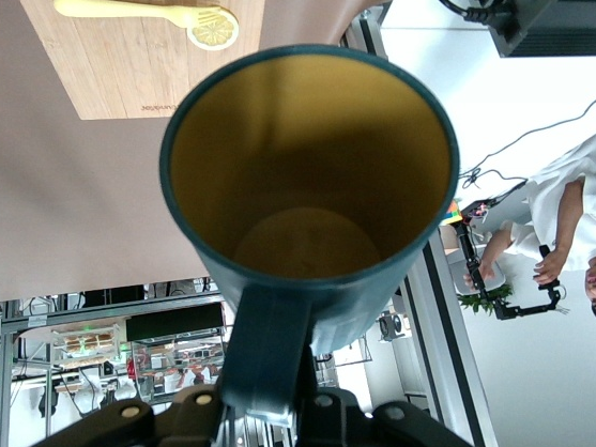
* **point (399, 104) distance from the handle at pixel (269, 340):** 85 millimetres
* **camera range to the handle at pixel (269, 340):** 106 millimetres
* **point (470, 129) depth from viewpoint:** 870 millimetres
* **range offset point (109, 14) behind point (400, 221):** 253 millimetres
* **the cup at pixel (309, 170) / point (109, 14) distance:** 364 millimetres
